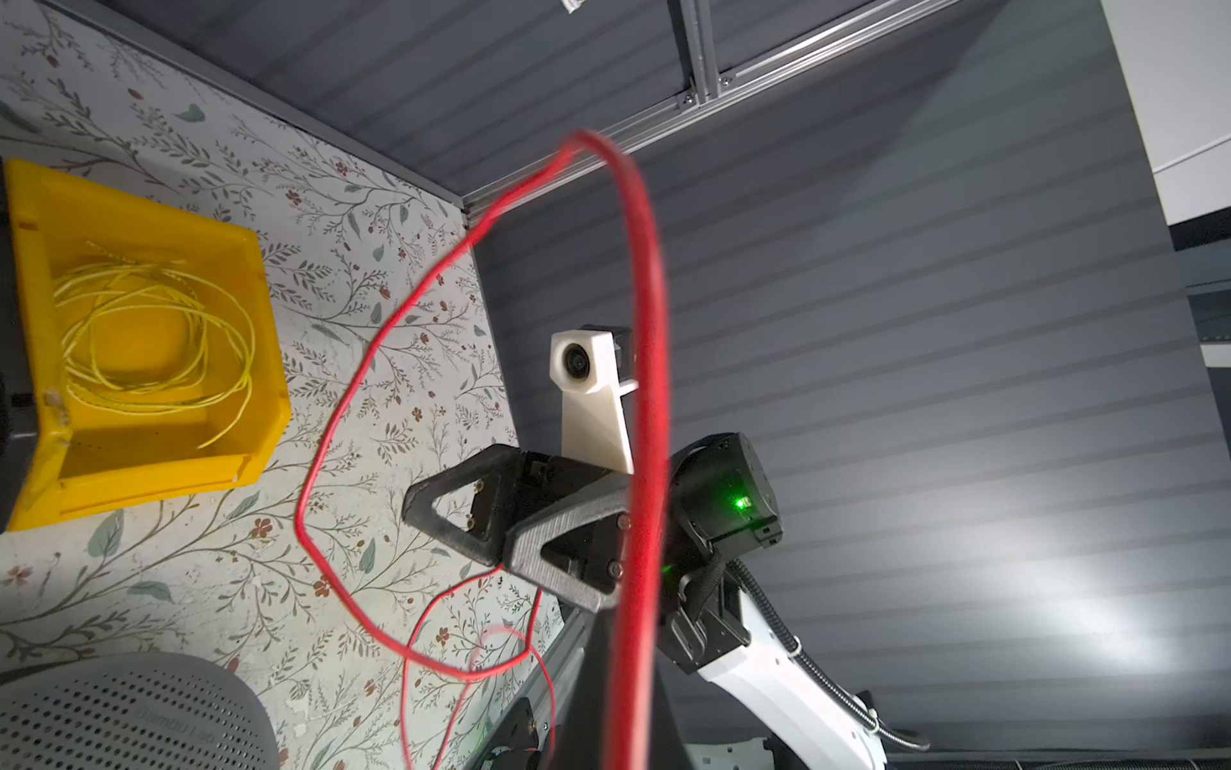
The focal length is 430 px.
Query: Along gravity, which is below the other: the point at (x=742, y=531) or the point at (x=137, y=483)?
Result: point at (x=137, y=483)
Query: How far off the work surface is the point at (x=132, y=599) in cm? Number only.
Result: 0
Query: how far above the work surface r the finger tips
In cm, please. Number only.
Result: 37
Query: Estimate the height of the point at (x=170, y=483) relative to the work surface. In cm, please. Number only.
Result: 4
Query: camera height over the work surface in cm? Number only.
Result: 41
